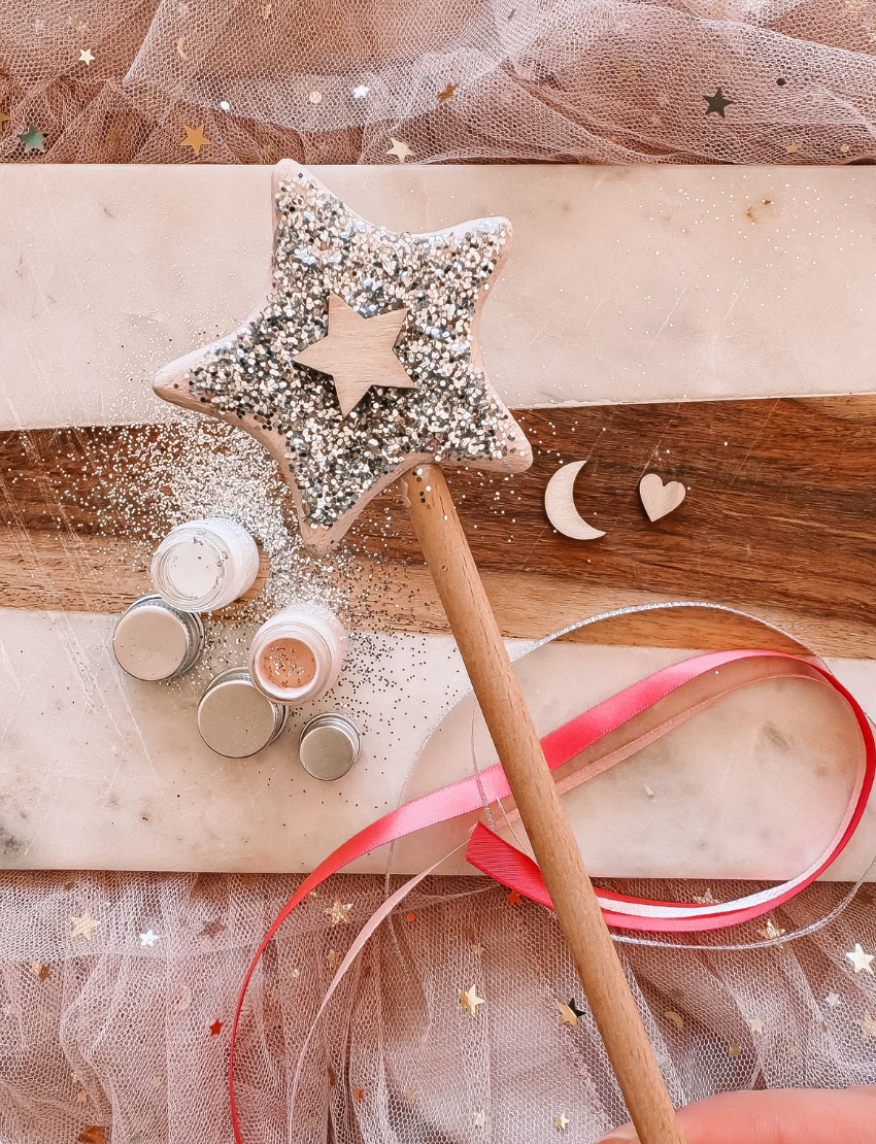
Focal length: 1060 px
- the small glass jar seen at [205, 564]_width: 0.9 in
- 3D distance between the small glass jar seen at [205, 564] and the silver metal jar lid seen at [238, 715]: 1.5 in
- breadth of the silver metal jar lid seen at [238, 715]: 0.7 in
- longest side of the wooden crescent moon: 0.7 in
